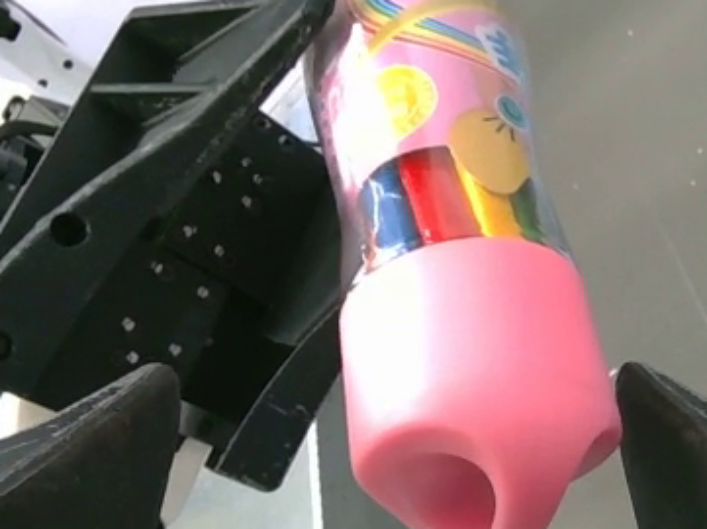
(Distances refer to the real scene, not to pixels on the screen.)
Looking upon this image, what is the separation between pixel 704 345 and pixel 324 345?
0.272m

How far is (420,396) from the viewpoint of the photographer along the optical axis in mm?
105

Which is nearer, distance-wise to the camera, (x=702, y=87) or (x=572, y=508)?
(x=572, y=508)

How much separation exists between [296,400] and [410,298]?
106 mm

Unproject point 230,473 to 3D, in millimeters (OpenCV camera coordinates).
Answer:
(-33, 57, 211)

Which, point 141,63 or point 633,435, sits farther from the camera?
point 141,63

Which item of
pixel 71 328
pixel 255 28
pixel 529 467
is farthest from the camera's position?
pixel 71 328

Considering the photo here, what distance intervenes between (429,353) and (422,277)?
0.013 m

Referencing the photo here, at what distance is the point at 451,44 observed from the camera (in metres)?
0.142

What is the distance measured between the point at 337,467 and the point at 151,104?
475 millimetres

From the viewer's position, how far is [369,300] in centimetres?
12.0

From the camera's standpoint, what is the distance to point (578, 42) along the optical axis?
574 millimetres

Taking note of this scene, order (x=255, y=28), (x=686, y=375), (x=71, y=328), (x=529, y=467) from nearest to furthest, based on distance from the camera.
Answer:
(x=529, y=467) → (x=255, y=28) → (x=71, y=328) → (x=686, y=375)

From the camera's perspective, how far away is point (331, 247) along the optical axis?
0.714 ft

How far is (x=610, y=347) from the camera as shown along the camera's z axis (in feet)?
1.463

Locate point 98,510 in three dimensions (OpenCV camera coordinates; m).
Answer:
(-0.036, 0.035, 0.112)

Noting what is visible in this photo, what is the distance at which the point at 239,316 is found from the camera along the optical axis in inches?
8.99

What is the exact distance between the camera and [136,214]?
17.7cm

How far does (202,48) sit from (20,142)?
143 millimetres

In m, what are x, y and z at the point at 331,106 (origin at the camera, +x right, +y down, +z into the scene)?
(-0.004, -0.031, 0.152)

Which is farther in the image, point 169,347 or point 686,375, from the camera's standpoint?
point 686,375

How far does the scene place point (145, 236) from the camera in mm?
211
